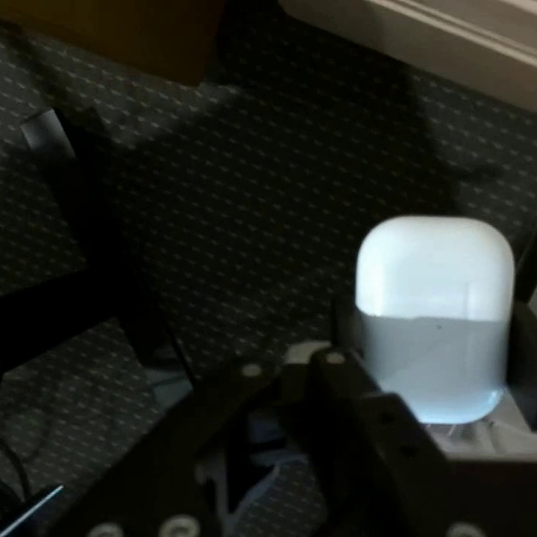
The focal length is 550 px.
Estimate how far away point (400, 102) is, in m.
0.917
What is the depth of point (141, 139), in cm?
97.2
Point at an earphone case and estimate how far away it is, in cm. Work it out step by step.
Pixel: (434, 268)
Endpoints: (358, 316), (510, 323)
Size in pixels = sqrt((510 - 358)**2 + (323 - 316)**2) = 152 px
Physical size ~ 4.3 cm
Depth = focal length * physical size / size in pixels = 550 * 4.3 / 152 = 15.6 cm
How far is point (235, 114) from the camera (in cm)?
94.9
